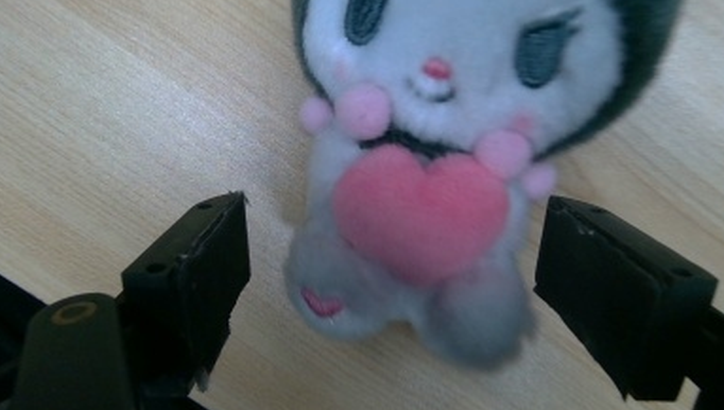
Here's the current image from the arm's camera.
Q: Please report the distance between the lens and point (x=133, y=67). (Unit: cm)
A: roughly 12.0 cm
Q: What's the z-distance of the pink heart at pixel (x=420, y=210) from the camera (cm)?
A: roughly 9.2 cm
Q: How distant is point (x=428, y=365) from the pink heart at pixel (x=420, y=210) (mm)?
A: roughly 65 mm
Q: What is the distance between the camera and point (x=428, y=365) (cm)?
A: roughly 13.3 cm
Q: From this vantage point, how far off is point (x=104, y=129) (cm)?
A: roughly 12.5 cm
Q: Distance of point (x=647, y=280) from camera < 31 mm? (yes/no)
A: no
